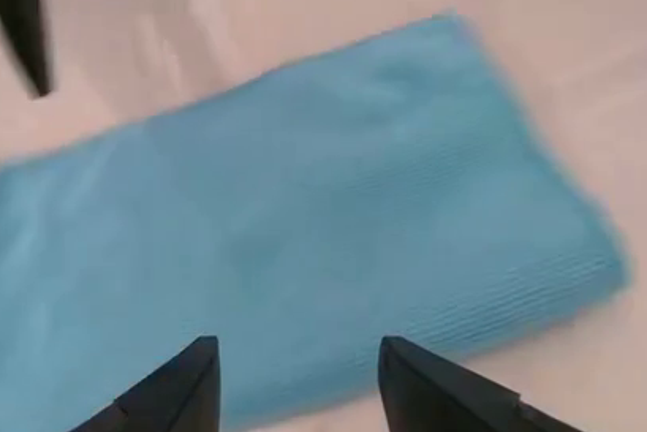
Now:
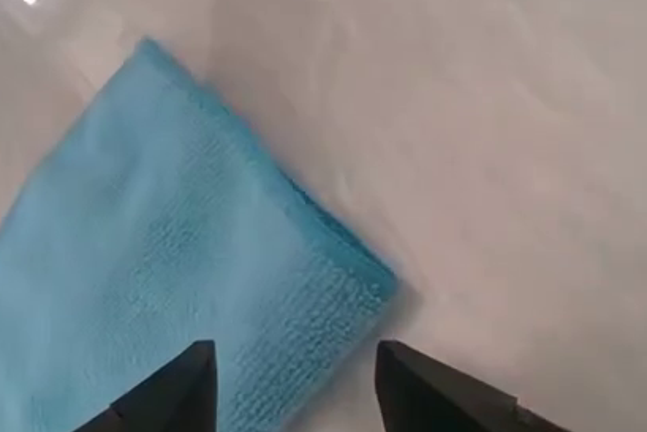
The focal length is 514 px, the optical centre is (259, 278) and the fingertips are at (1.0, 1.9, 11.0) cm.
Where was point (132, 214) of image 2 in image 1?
[385, 147]
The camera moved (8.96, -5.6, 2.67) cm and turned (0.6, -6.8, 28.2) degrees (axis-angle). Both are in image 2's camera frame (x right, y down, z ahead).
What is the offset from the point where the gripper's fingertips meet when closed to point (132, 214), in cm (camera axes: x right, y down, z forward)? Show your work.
Match in image 1: (385, 147)
Lens distortion: small
Corrected for the turn = (385, 147) rotated by (-0.6, 6.8, -28.2) degrees = (370, 89)
Shift in x = 370 − 132 = 238 px
Pixels from centre = 370 − 259 = 111 px
Depth = (focal length × move right − pixels from centre × move ahead) / shift = (514 × 8.96 − 111 × 2.67) / 238 = (4605.44 − 296.37) / 238 = 4309.07 / 238 = 18.1 cm
Right of the camera = (x − centre x) × depth / focal length = (132 − 259) × 18.1 / 514 = -4.5 cm
Down from the camera = (y − centre y) × depth / focal length = (214 − 278) × 18.1 / 514 = -2.3 cm
From the fingertips = (right, down, depth) − fingertips = (-4.5, -2.3, 18.1) − (1.0, 1.9, 11.0) = (-5.5, -4.2, 7.1) cm
Is that point where the fingertips would close? no
